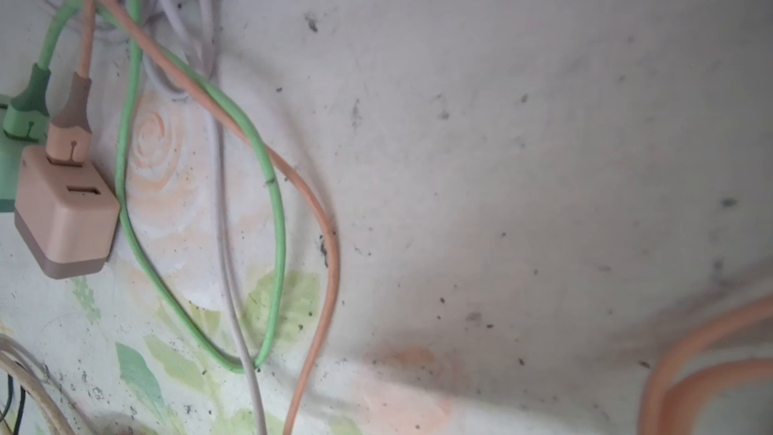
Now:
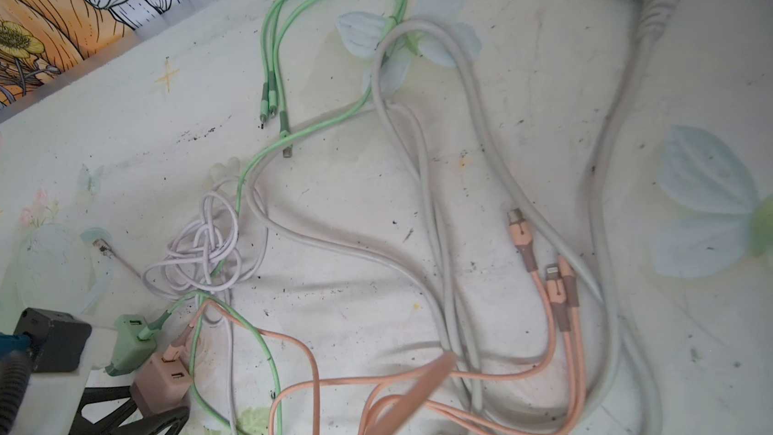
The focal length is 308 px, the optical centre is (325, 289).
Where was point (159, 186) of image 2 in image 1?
out of view
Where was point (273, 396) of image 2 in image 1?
[329, 254]
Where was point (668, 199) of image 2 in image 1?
out of view
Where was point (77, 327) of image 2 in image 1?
moved
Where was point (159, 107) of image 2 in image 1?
out of view
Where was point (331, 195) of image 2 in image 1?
out of view
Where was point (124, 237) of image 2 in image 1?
out of view
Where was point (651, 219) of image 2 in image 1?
out of view
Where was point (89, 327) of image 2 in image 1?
moved
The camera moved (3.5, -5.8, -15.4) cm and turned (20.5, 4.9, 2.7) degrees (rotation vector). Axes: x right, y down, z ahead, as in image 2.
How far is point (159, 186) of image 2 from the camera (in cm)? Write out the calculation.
Match in image 1: out of view, so can't triangulate
Estimated depth: about 32.5 cm
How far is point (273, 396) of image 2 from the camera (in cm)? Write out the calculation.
Match in image 1: (329, 254)
Lens distortion: small, but non-square pixels can throw off triangulation
Estimated depth: about 26.5 cm
